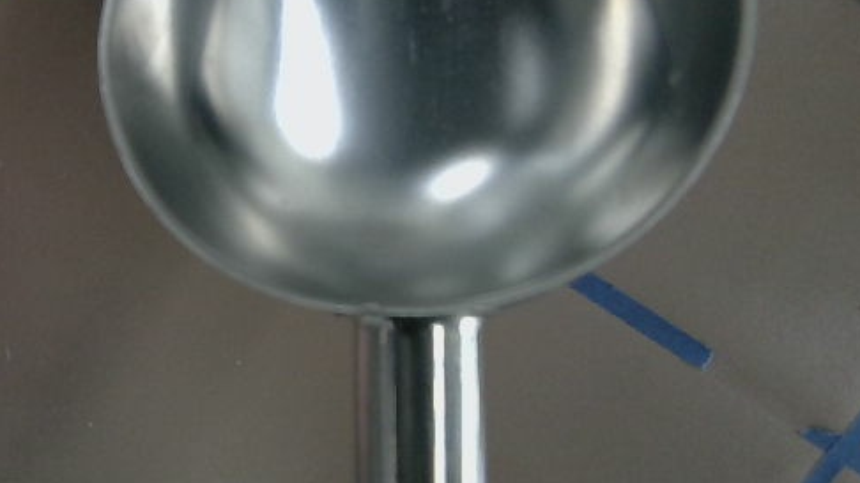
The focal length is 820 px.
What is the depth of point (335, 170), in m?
0.13
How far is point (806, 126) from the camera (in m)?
0.32
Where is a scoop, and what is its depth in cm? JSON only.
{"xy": [406, 105], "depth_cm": 13.5}
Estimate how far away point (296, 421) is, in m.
0.34
